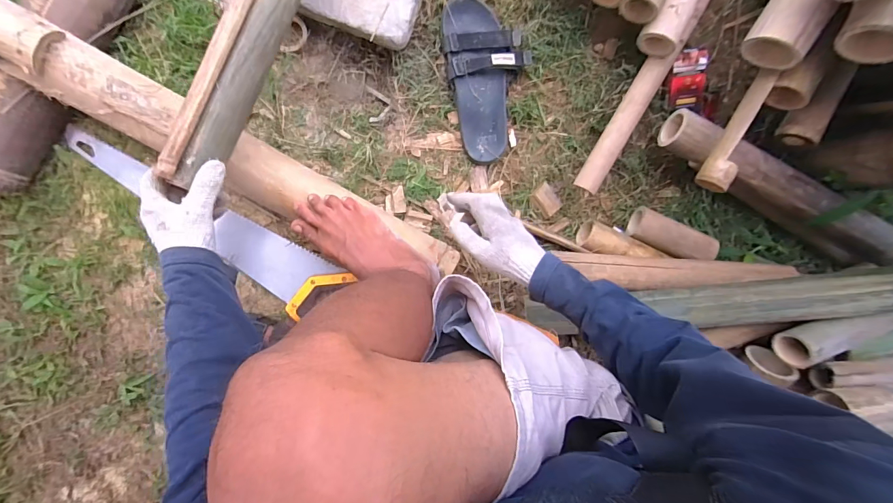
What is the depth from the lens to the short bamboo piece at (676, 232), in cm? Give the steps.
Edge pixels: (629, 218), (716, 257)
True size across the view ≈ 17.9 cm
Size in pixels = √((716 − 629)² + (257 − 218)²) = 95 px
Focal length ≈ 390 px
Distance from the camera = focal length × true size ÷ size in pixels = 390 × 17.9 ÷ 95 = 73.5 cm
